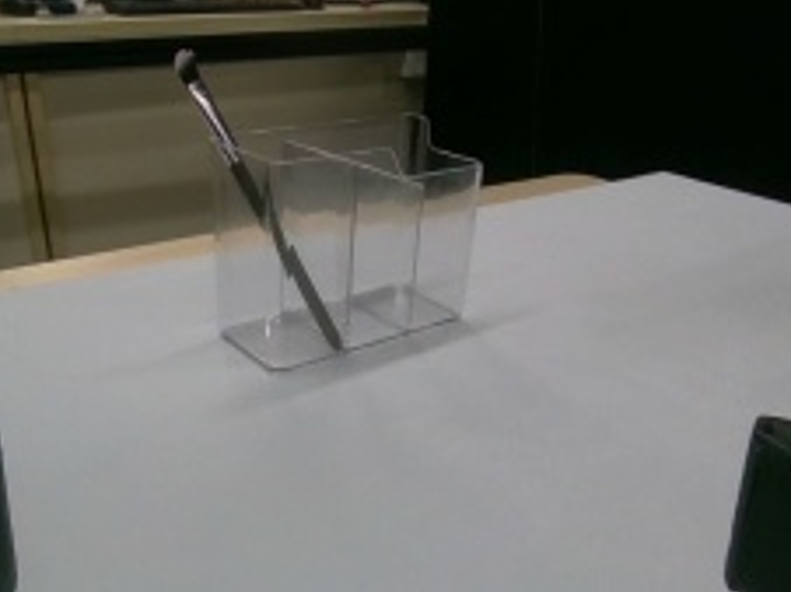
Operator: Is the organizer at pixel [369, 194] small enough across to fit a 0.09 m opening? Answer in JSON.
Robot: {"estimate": false}
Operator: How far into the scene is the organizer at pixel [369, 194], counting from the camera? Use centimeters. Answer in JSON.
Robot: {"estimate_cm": 34.6}
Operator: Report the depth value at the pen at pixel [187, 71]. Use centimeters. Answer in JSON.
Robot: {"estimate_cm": 34.0}
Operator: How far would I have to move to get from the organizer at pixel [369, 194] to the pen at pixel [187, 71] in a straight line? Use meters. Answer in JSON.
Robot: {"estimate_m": 0.098}
